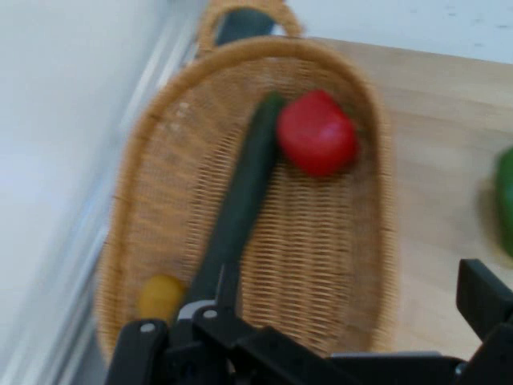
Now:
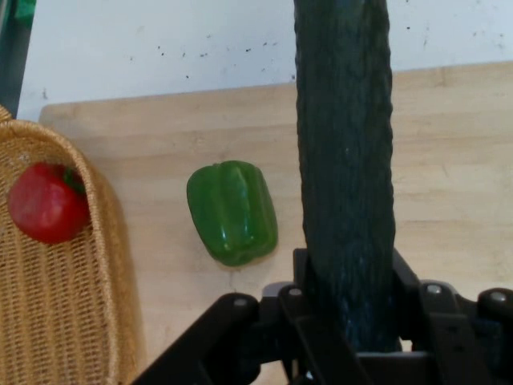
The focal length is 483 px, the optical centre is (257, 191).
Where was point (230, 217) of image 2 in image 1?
out of view
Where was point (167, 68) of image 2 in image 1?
[458, 29]
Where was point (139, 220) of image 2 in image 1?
[397, 180]
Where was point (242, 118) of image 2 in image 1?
out of view
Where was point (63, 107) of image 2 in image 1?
[328, 44]
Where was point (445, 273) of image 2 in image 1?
out of view
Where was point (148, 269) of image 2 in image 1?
[398, 233]
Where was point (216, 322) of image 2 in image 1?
on the gripper
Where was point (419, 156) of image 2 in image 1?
out of view
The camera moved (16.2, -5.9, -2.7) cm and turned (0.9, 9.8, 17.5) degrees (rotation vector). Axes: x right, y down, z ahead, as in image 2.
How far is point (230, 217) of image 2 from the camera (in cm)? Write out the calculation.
Match in image 1: out of view, so can't triangulate
Estimated depth ≈ 39.1 cm
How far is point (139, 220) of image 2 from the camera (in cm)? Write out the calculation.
Match in image 1: (397, 180)
Lens distortion: small
With the camera's turn undone = (397, 180) rotated by (-0.9, -9.8, -17.5) degrees = (304, 160)
Shift in x = 304 - 139 = 165 px
Pixels from centre = 304 - 257 = 47 px
Depth = (focal length * move right - pixels from centre * move ahead) / shift = (483 * 16.2 - 47 * (-2.7)) / 165 = (7824.6 - (-126.9)) / 165 = 7951.5 / 165 = 48.2 cm
